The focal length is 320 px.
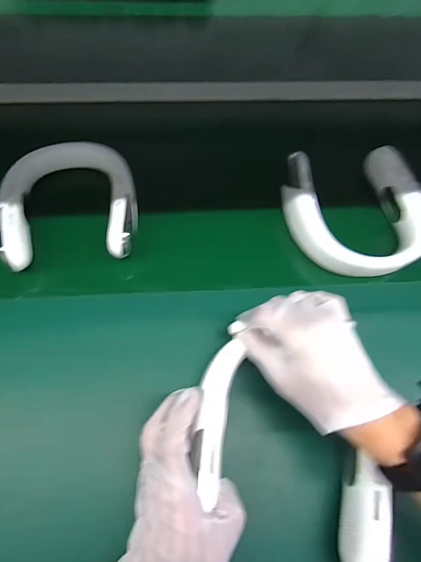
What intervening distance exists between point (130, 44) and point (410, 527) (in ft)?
4.063

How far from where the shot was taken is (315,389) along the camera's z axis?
30.2 cm

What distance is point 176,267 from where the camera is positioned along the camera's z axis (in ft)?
2.668

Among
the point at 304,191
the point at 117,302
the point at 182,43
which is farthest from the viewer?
the point at 182,43

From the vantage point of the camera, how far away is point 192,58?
1025mm

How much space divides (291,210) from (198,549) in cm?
40.8

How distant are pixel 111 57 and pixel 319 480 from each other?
1.189 metres

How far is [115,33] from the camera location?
36.97 inches

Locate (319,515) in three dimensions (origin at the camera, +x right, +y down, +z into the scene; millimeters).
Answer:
(107, 235, 346)

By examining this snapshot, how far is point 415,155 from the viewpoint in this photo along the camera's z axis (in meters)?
1.654

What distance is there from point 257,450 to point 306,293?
0.178 m

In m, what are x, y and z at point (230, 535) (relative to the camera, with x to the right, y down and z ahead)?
(0.015, 0.205, 0.270)

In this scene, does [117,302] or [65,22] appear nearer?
[117,302]

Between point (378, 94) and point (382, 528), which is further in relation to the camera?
point (378, 94)

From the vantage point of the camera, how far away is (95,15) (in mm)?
870

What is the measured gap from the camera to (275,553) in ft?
1.095

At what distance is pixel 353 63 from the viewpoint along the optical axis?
1.416 m

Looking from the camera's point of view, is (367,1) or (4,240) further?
(367,1)

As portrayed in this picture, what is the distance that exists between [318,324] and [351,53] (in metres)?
1.532

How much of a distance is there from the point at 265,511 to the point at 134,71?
3.923 feet

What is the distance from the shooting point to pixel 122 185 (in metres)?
0.457

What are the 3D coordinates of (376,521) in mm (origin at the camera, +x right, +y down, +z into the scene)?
(139, 204, 299)

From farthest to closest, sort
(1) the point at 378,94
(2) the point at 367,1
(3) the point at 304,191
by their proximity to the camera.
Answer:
(1) the point at 378,94 → (2) the point at 367,1 → (3) the point at 304,191
